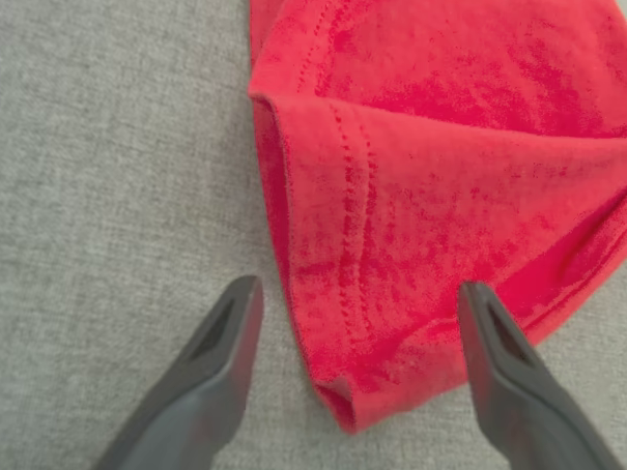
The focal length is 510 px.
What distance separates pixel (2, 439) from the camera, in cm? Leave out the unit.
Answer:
9.0
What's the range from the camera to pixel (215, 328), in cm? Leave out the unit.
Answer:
8.9
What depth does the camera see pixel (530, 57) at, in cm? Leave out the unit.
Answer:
14.5
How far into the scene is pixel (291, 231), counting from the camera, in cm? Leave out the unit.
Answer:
11.4
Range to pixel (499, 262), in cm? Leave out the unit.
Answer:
13.3
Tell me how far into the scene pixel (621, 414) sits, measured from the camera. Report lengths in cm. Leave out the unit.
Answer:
14.6
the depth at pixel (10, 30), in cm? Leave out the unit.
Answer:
12.8
